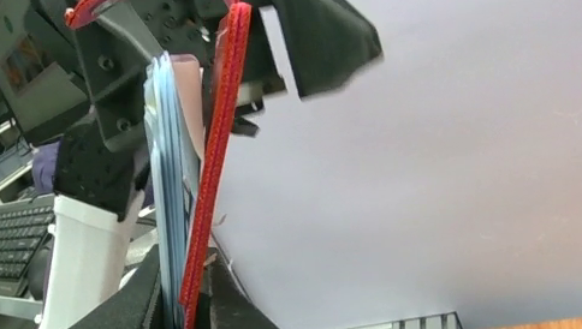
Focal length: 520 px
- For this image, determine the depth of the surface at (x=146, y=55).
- 0.184 m
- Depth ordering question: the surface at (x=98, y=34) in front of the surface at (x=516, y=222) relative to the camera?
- yes
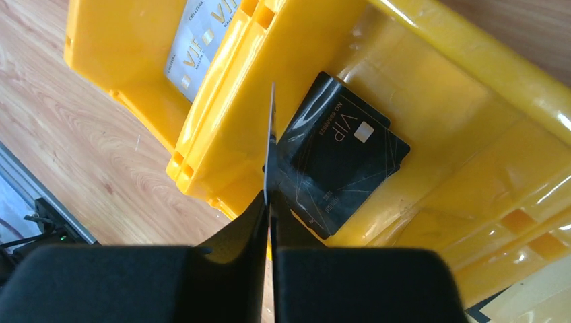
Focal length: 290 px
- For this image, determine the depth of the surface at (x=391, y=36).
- 0.158 m
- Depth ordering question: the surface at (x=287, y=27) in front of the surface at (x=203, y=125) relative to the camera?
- yes
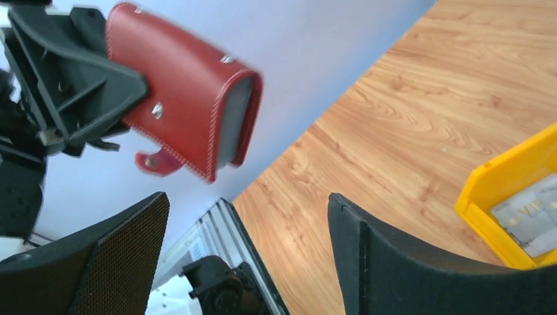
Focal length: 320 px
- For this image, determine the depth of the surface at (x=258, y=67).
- 0.671 m
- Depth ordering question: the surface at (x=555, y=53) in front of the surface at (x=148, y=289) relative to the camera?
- no
